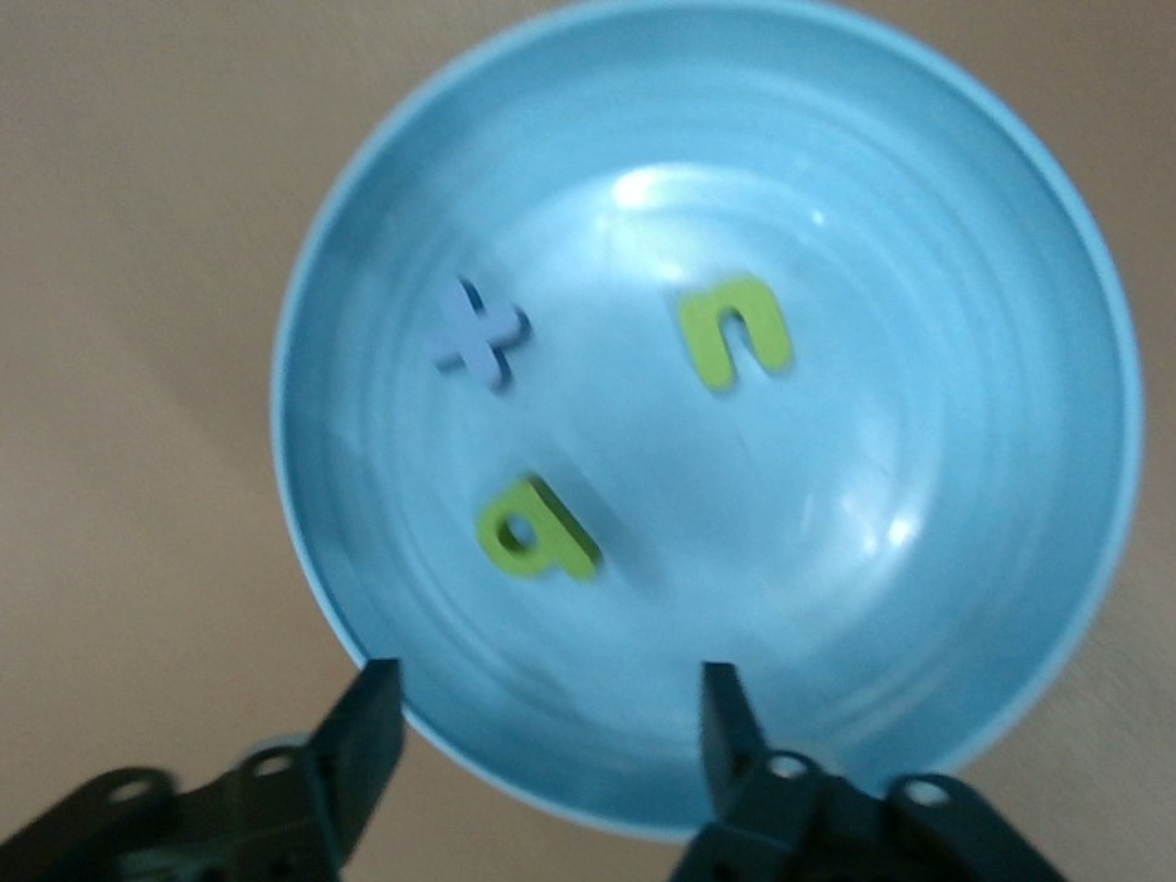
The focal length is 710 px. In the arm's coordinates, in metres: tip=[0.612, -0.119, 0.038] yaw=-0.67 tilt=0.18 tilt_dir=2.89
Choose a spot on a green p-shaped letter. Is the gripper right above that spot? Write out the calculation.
Green p-shaped letter: at (533, 530)
Spot straight below the gripper: (579, 649)
Error right in the image ≈ -0.012 m
Error up in the image ≈ 0.033 m
Image right, in the arm's axes = (cos(yaw), sin(yaw)) = (cos(-0.67), sin(-0.67)) = (0.784, -0.621)
Image up, in the arm's axes = (-sin(yaw), cos(yaw)) = (0.621, 0.784)
Move = error right × image right + error up × image up = -0.012 × (0.784, -0.621) + 0.033 × (0.621, 0.784) = (0.011, 0.033) m
Goal = tip + move = (0.612, -0.119) + (0.011, 0.033) = (0.623, -0.086) m
Length of the move = √(0.011² + 0.033²) = 0.035 m
Lined up (within 0.02 m)? 0.035 ≥ 0.02, so no
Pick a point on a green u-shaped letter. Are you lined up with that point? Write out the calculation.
Green u-shaped letter: at (750, 300)
Spot straight below the gripper: (579, 649)
Error right in the image ≈ 0.045 m
Error up in the image ≈ 0.094 m
Image right, in the arm's axes = (cos(yaw), sin(yaw)) = (cos(-0.67), sin(-0.67)) = (0.784, -0.621)
Image up, in the arm's axes = (-sin(yaw), cos(yaw)) = (0.621, 0.784)
Move = error right × image right + error up × image up = 0.045 × (0.784, -0.621) + 0.094 × (0.621, 0.784) = (0.094, 0.046) m
Goal = tip + move = (0.612, -0.119) + (0.094, 0.046) = (0.706, -0.073) m
Length of the move = √(0.094² + 0.046²) = 0.105 m
Lined up (within 0.02 m)? 0.105 ≥ 0.02, so no
